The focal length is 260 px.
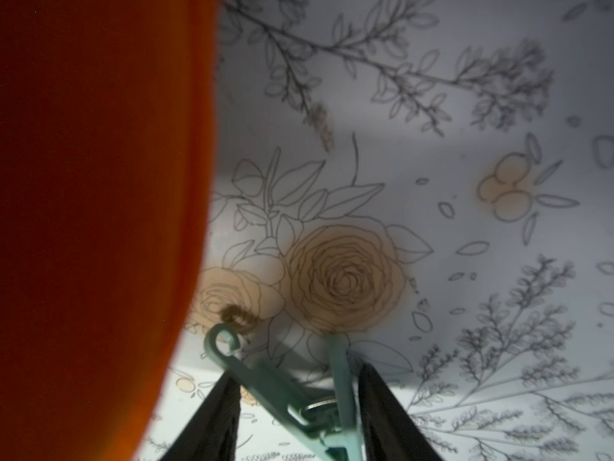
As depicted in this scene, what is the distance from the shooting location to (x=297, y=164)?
0.230ft

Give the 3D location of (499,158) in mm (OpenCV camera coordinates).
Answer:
(49, -17, 69)

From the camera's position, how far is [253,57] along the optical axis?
61 mm

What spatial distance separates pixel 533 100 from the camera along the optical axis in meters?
0.064

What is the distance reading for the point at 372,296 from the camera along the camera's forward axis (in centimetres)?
8.5

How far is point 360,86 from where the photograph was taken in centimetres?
6.3

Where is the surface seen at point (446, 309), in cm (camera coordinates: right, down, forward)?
(4.5, 2.4, 8.6)

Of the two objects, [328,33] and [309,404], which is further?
[309,404]

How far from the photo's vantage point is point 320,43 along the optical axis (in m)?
0.060

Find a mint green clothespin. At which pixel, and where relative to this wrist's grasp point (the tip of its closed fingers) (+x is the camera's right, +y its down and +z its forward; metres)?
(283, 391), offset (-0.006, 0.007, 0.004)

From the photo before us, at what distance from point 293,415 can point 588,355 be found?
0.106m

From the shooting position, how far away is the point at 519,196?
72 millimetres

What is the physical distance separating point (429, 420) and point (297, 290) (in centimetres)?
7.8

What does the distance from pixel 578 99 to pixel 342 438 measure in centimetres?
12.2

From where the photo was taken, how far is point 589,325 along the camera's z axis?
0.286 feet

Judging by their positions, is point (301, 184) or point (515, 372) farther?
point (515, 372)

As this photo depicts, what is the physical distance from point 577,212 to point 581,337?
44 mm
